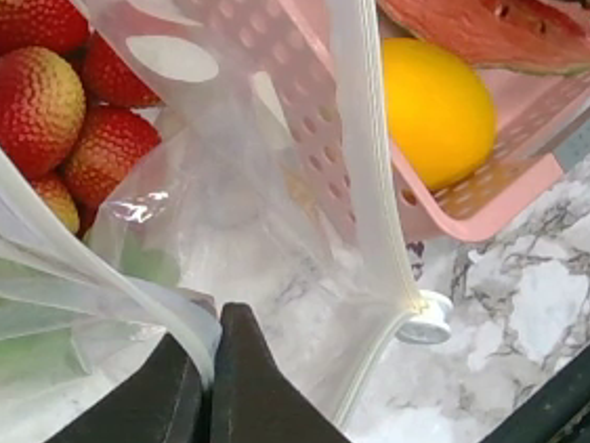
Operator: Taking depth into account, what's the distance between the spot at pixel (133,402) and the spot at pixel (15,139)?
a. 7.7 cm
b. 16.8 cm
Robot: b. 16.8 cm
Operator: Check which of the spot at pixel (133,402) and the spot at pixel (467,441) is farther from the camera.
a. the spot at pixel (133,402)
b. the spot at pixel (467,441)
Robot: b. the spot at pixel (467,441)
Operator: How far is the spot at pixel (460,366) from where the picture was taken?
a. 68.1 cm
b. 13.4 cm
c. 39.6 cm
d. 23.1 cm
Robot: c. 39.6 cm
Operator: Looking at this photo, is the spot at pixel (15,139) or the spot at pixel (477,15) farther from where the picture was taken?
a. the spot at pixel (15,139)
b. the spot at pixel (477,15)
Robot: b. the spot at pixel (477,15)
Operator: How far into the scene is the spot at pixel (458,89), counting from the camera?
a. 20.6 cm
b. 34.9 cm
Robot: b. 34.9 cm
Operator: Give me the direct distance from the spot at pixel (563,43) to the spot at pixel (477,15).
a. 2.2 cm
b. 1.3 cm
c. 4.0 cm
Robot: c. 4.0 cm
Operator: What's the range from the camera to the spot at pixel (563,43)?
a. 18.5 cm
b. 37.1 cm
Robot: b. 37.1 cm
